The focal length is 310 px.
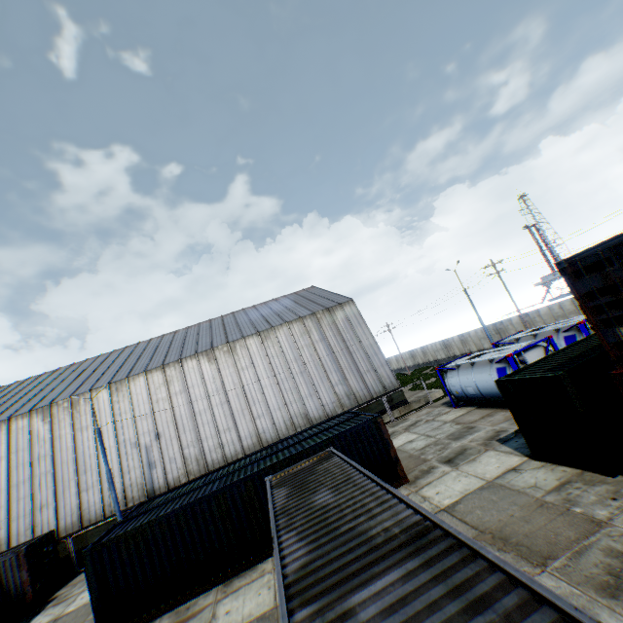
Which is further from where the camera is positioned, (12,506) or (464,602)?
(12,506)

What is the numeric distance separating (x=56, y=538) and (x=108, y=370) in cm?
1428

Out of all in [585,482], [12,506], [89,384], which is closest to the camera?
[585,482]

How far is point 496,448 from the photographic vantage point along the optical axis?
521 inches

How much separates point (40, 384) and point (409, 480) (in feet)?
118

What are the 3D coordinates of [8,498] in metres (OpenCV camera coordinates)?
(-21.28, 13.15, 21.86)

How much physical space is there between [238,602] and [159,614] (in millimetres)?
3492

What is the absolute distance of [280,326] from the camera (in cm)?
2978

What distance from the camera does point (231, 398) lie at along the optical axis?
26312mm

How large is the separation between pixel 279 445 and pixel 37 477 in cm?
1966

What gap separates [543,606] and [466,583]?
0.79 m

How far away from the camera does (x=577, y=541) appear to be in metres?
7.06

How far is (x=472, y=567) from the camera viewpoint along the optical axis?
361cm

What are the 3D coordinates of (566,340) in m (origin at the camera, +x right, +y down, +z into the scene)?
(14.89, 1.68, 18.22)

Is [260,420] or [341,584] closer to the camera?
[341,584]

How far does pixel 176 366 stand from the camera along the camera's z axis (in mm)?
27234

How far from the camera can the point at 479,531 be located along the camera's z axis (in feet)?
28.5

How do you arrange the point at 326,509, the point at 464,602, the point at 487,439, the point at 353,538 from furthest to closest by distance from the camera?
the point at 487,439
the point at 326,509
the point at 353,538
the point at 464,602

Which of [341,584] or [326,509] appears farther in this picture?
[326,509]

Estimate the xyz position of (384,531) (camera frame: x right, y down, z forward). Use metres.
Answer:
(1.18, 3.58, 5.05)

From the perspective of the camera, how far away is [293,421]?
25844 mm

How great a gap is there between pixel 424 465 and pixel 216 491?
921cm

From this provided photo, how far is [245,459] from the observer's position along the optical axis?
1688cm
